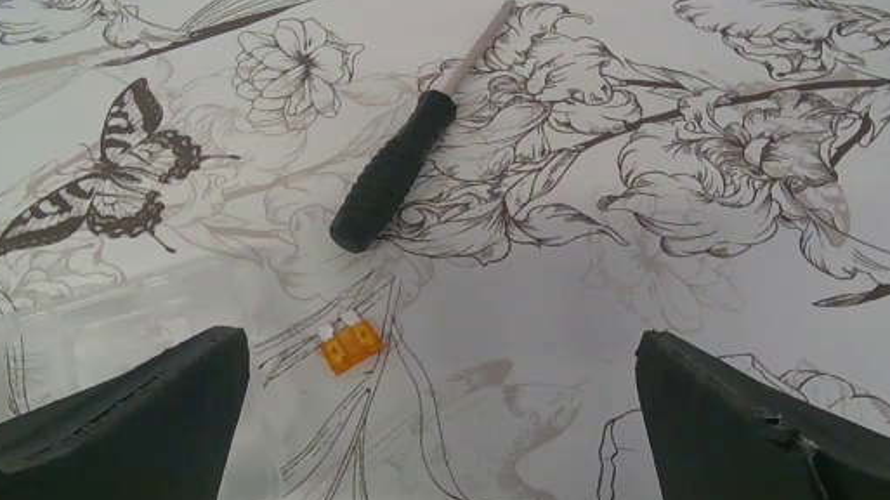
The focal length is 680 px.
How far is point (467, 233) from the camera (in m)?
0.248
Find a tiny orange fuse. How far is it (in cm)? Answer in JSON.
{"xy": [354, 341], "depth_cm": 22.6}
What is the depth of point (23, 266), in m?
0.242
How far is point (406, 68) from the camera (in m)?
0.287
